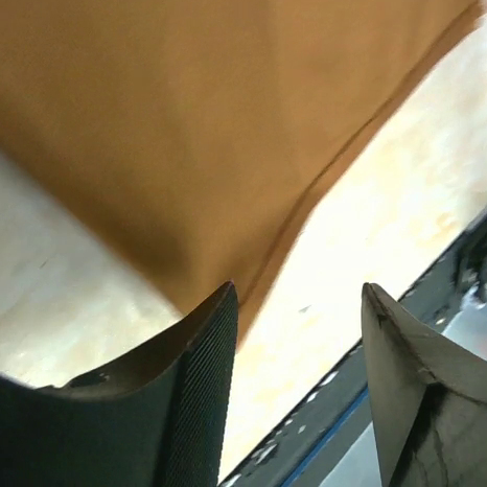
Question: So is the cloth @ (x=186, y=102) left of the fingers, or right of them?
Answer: left

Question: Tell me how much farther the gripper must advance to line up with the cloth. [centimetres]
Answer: 5

